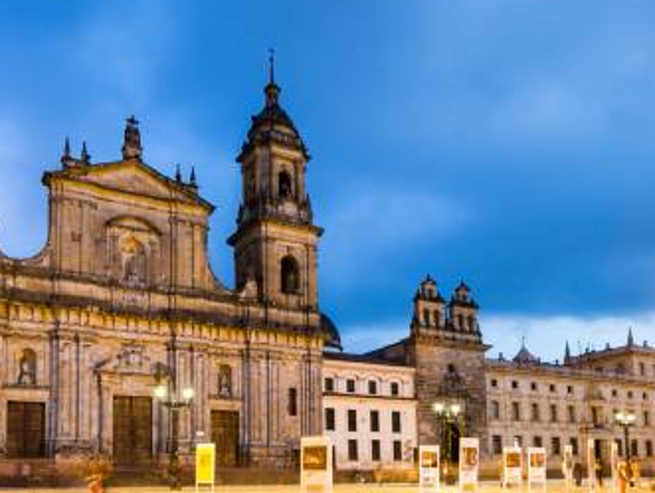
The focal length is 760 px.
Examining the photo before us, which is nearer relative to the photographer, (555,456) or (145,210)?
(145,210)

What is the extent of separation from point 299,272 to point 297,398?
9.88 metres

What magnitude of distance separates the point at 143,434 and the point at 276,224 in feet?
60.6

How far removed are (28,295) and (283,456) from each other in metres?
20.4

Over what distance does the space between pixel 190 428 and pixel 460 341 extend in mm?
29913

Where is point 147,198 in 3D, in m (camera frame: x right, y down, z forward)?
(-12.47, -3.23, 52.56)

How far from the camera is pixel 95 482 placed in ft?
93.2

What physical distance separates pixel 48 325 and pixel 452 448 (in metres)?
39.2

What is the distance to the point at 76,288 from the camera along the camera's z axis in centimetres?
4852

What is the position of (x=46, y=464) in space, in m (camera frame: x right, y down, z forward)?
(-15.76, 12.24, 42.03)

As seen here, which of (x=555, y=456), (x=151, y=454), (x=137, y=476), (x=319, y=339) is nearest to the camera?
(x=137, y=476)

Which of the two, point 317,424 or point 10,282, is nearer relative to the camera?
point 10,282

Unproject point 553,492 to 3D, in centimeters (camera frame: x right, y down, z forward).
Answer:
(1197, 1307, 4015)

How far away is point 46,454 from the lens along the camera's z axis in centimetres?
4479

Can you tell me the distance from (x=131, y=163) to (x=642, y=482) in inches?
1616

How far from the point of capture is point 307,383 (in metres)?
56.2

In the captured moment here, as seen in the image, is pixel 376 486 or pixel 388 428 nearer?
pixel 376 486

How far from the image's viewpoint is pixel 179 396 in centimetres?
4849

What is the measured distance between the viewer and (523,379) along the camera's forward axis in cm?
7644

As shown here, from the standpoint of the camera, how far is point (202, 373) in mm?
51764

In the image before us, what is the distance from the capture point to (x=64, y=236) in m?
49.1

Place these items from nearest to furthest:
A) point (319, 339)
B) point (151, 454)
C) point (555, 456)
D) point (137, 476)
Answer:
1. point (137, 476)
2. point (151, 454)
3. point (319, 339)
4. point (555, 456)

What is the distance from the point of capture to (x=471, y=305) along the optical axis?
7299 centimetres
